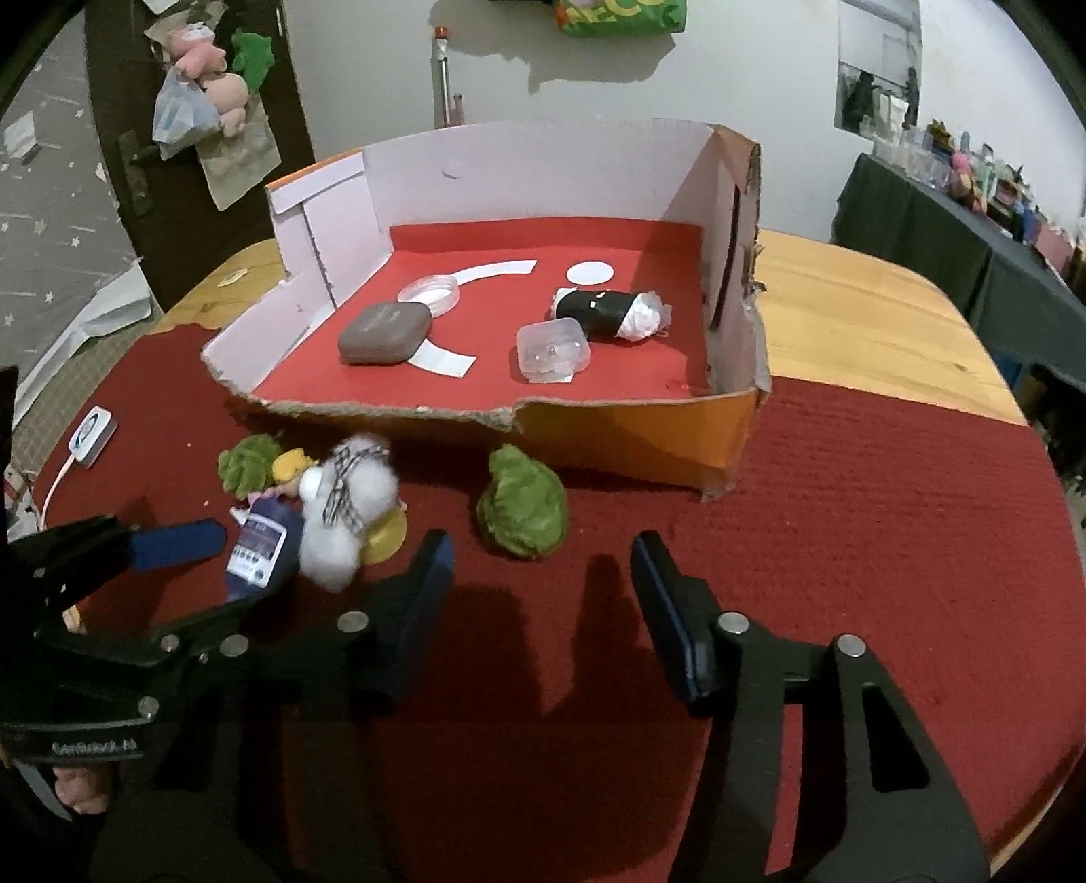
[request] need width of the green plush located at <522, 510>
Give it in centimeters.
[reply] 2.9 centimeters
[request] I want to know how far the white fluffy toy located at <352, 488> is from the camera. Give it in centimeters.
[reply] 12.3 centimeters
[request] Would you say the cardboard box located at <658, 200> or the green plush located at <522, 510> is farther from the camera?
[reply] the cardboard box
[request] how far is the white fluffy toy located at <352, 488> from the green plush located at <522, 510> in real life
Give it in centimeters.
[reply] 5.5 centimeters
